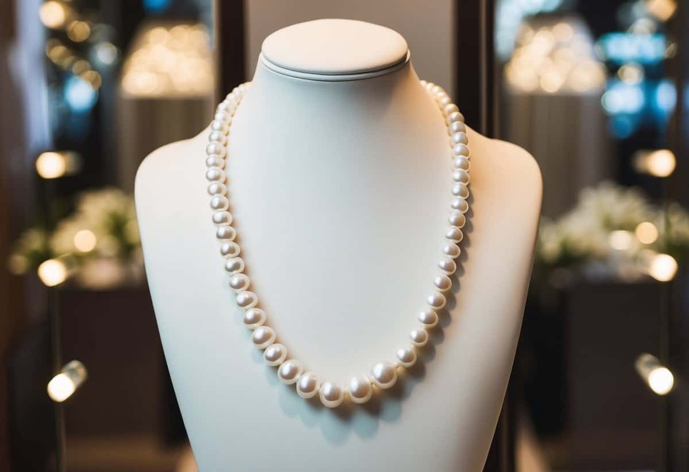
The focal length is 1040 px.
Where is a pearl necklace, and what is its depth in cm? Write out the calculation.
Pixel: (250, 298)
Opposite edges: (335, 405), (421, 80)
Apparent size = √((421 − 335)² + (405 − 80)²) = 336 px
Actual size ≈ 22.0 cm
Distance = focal length × actual size / apparent size = 1040 × 22.0 / 336 = 68.1 cm
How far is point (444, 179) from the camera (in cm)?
70.9
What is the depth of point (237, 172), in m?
0.710
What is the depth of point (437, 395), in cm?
67.1
